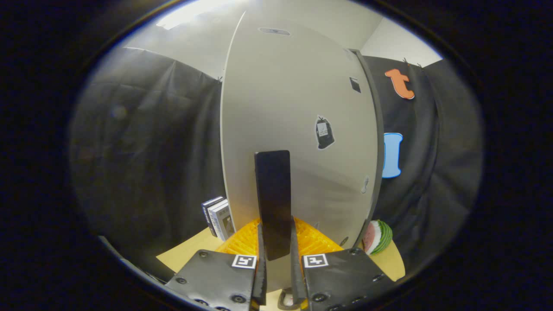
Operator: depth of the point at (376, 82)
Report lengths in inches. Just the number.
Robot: 23.2
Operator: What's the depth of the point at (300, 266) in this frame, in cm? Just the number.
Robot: 5.9
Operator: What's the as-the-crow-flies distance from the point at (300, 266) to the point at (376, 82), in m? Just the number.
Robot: 1.019
